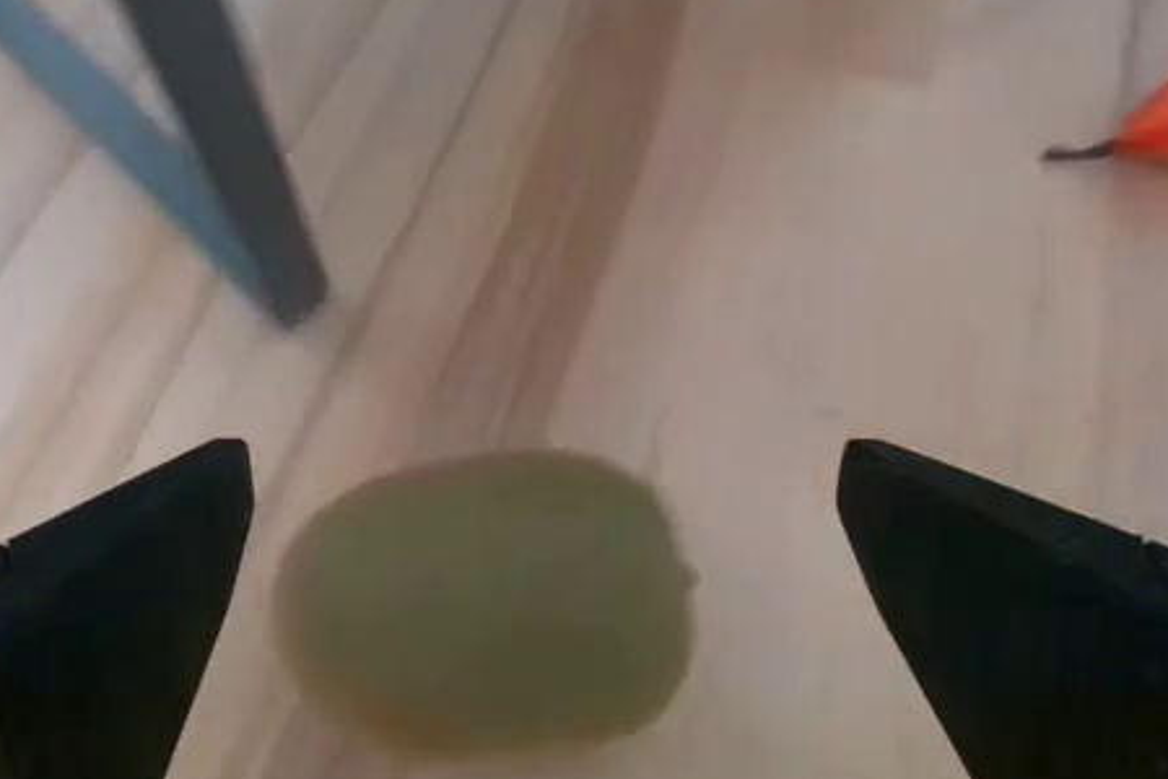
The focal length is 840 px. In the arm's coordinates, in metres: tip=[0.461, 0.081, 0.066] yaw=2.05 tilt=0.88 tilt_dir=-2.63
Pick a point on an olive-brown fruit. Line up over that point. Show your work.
Olive-brown fruit: at (484, 585)
Going straight down, the gripper lands at: (545, 608)
Error right in the picture ~ -0.012 m
Error up in the picture ~ 0.004 m
Picture right, in the arm's axes = (cos(yaw), sin(yaw)) = (cos(2.05), sin(2.05)) = (-0.461, 0.887)
Picture up, in the arm's axes = (-sin(yaw), cos(yaw)) = (-0.887, -0.461)
Move = error right * picture right + error up * picture up = -0.012 * (-0.461, 0.887) + 0.004 * (-0.887, -0.461) = (0.002, -0.012) m
New position = tip + move = (0.461, 0.081) + (0.002, -0.012) = (0.463, 0.069) m
Length of the move = sqrt(0.002**2 + (-0.012)**2) = 0.012 m
Lined up before moving (within 0.02 m)? 0.012 < 0.02, so yes
